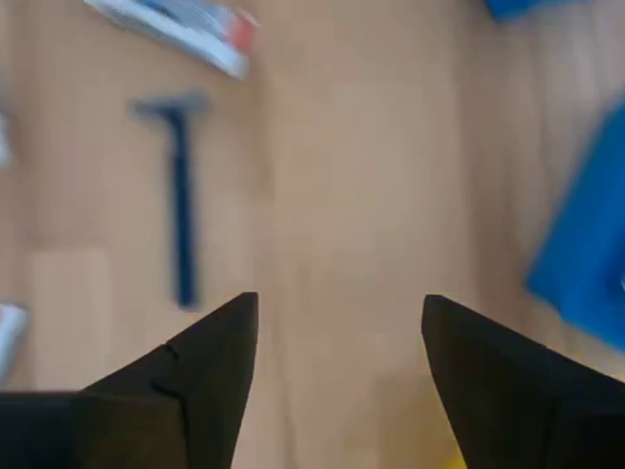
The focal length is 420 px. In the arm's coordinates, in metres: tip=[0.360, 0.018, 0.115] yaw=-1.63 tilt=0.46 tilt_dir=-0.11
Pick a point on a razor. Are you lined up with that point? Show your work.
Razor: pixel (176, 196)
Where the gripper would land: (323, 292)
Error right in the picture ≈ -0.080 m
Error up in the picture ≈ 0.052 m
Picture right, in the arm's axes = (cos(yaw), sin(yaw)) = (cos(-1.63), sin(-1.63)) = (-0.059, -0.998)
Picture up, in the arm's axes = (-sin(yaw), cos(yaw)) = (0.998, -0.059)
Move = error right × picture right + error up × picture up = -0.080 × (-0.059, -0.998) + 0.052 × (0.998, -0.059) = (0.057, 0.077) m
Target = tip + move = (0.360, 0.018) + (0.057, 0.077) = (0.417, 0.095) m
Length of the move = √(0.057² + 0.077²) = 0.096 m
Lined up (within 0.02 m)? 0.096 ≥ 0.02, so no
